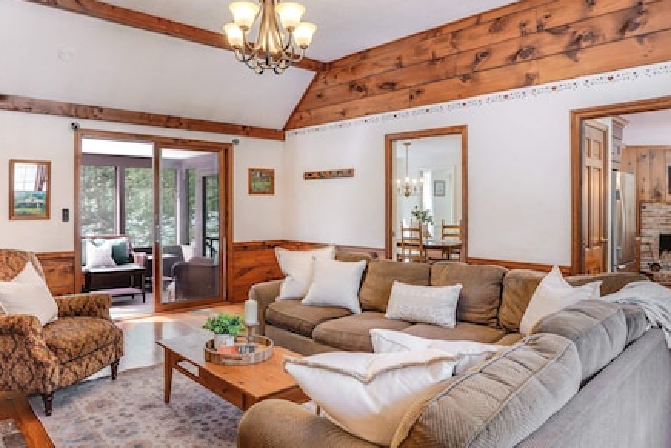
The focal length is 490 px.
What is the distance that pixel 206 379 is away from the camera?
2.83m

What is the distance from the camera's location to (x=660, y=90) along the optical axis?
362 centimetres

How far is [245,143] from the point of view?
260 inches

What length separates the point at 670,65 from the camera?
3.57m

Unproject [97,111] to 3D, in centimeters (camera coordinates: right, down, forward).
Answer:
(-263, -124, 532)

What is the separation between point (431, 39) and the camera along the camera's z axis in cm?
496

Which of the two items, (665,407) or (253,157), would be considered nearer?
(665,407)

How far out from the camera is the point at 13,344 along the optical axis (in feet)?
9.89

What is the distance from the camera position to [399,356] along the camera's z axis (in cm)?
142

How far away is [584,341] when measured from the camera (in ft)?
5.04

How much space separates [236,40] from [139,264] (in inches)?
198

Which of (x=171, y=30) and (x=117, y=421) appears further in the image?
(x=171, y=30)

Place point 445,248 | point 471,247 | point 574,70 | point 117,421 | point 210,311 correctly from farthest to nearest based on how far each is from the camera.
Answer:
1. point 445,248
2. point 210,311
3. point 471,247
4. point 574,70
5. point 117,421

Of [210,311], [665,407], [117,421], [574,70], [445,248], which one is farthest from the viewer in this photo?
[445,248]

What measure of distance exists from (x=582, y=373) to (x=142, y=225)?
802 cm

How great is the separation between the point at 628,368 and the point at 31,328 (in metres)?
3.13

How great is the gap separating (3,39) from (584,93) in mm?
4970

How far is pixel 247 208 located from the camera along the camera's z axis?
6634 mm

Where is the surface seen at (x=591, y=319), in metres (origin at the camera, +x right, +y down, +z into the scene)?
(0.86, 0.32, 1.68)

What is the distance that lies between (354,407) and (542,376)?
49 centimetres

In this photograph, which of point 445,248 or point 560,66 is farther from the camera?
point 445,248

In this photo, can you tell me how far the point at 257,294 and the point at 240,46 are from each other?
2.05 m

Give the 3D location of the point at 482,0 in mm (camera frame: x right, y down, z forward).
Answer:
(1270, -1937, 4217)
